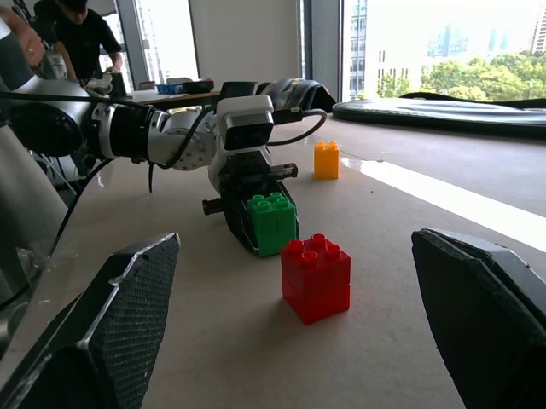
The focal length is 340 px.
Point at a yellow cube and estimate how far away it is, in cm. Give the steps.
Position in the image: (327, 152)
Edge pixels: (326, 144), (326, 178)
Apparent size = 178 - 144 = 34 px
Physical size ≈ 4.2 cm
Depth = focal length × physical size / apparent size = 340 × 4.2 / 34 = 42.0 cm
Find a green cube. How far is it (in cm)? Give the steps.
Position in the image: (274, 212)
Edge pixels: (253, 228), (295, 217)
Apparent size = √((295 - 253)² + (228 - 217)²) = 43 px
Physical size ≈ 3.3 cm
Depth = focal length × physical size / apparent size = 340 × 3.3 / 43 = 26.1 cm
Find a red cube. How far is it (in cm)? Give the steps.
Position in the image: (316, 264)
Edge pixels: (314, 235), (318, 320)
Apparent size = √((318 - 314)² + (320 - 235)²) = 85 px
Physical size ≈ 4.9 cm
Depth = focal length × physical size / apparent size = 340 × 4.9 / 85 = 19.6 cm
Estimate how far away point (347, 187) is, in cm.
39.2
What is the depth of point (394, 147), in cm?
54.1
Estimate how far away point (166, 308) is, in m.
0.090
